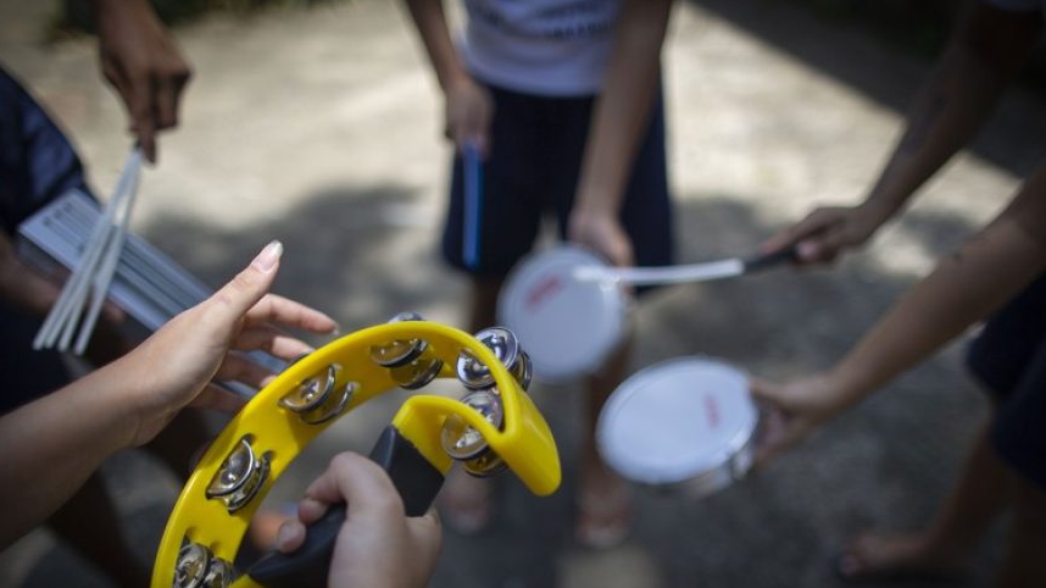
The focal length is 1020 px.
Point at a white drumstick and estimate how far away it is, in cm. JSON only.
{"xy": [683, 271], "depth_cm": 89.6}
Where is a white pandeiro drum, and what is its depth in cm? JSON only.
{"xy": [680, 426], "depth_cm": 84.8}
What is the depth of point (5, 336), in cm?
74.7
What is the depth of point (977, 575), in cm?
102.3
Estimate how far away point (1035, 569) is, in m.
0.823
